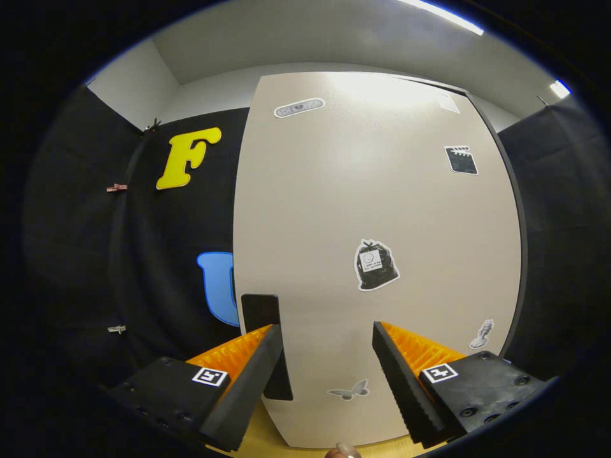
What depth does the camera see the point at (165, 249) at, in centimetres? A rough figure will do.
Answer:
60 cm
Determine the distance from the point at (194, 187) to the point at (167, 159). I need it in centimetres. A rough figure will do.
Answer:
24 cm
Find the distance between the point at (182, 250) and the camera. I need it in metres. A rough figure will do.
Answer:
0.60 m
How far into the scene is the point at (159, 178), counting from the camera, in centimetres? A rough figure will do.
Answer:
65 cm
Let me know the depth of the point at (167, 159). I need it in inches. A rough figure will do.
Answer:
26 in
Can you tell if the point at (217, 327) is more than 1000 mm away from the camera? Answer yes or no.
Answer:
no
